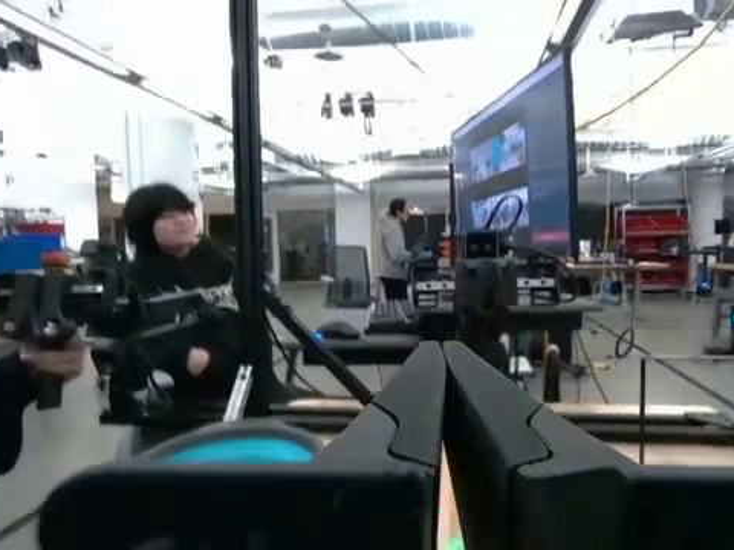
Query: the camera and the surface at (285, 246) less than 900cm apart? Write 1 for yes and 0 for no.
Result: 1
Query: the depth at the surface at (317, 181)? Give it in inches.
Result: 193.7in
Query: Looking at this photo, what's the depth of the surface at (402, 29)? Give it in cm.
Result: 382.3cm
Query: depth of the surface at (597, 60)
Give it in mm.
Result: 4515mm
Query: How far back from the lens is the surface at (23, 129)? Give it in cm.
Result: 416.6cm
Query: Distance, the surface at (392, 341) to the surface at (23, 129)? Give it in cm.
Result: 428.3cm
